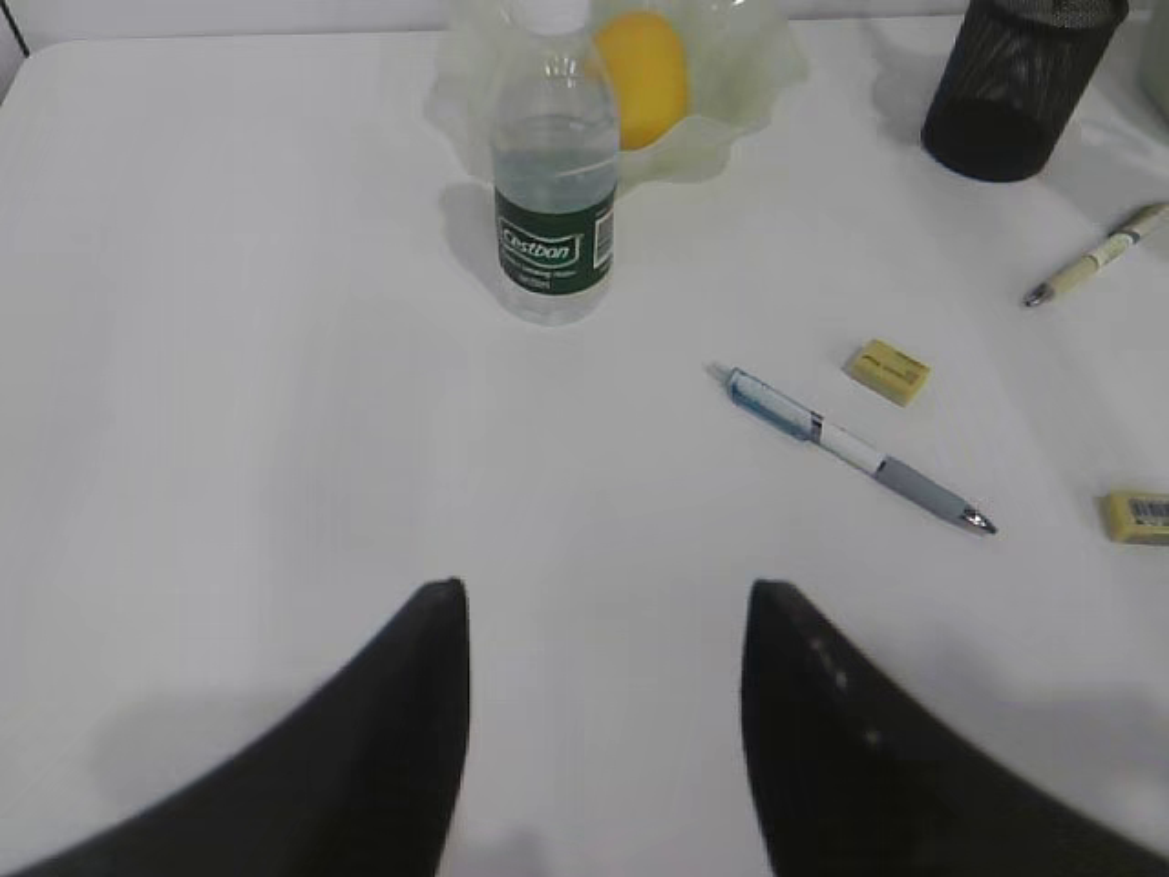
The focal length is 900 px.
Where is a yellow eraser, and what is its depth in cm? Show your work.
Pixel: (890, 373)
Edge pixels: (858, 355), (919, 388)
Apparent size = √((919 − 858)² + (388 − 355)²) = 69 px
True size ≈ 3.3 cm
Distance from the camera = focal length × true size ÷ apparent size = 900 × 3.3 ÷ 69 = 43.0 cm
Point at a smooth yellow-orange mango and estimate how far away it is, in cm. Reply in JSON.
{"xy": [640, 44], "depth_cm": 53.3}
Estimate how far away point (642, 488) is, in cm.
41.2
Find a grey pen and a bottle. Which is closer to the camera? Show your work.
Grey pen: at (749, 391), depth ≈ 44.0 cm
Bottle: at (554, 126), depth ≈ 38.5 cm
Comparison: 38.5 < 44.0
Closer: bottle
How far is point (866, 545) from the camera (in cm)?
39.6
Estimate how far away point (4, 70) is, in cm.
62.0
